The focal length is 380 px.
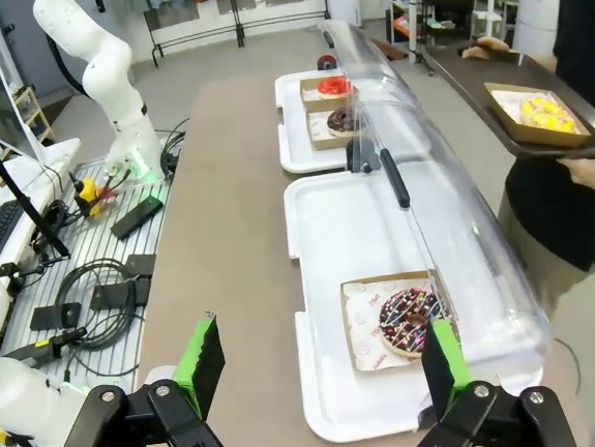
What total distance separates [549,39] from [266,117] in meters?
3.25

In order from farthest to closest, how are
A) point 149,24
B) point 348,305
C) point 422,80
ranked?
point 149,24 → point 422,80 → point 348,305

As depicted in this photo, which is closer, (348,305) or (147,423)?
(147,423)

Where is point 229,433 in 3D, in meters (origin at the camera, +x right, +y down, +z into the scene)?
(-0.086, 0.259, 0.411)

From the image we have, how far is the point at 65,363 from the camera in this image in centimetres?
65.2

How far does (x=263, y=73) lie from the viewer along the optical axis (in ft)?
3.64

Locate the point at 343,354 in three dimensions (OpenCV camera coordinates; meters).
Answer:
(0.058, 0.169, 0.463)

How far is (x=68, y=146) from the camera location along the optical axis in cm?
119.3

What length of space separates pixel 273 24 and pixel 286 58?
99.1 cm

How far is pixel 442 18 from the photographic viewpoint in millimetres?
2755

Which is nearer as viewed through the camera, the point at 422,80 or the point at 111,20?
the point at 422,80

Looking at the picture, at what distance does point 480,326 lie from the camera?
318 mm

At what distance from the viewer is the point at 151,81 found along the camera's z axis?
3.56m

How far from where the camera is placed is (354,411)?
40.6 cm

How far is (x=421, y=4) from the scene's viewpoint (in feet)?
8.89

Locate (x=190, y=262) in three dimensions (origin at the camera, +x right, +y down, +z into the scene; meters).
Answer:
(-0.180, 0.065, 0.616)

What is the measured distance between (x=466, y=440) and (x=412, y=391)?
1.274 feet

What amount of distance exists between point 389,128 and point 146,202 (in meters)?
0.71

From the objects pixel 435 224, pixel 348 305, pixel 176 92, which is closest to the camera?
pixel 435 224

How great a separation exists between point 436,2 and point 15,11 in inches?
187.47

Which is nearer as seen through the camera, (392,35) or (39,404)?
(39,404)

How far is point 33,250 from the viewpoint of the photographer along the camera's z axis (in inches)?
36.25

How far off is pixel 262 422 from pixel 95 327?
49.3cm
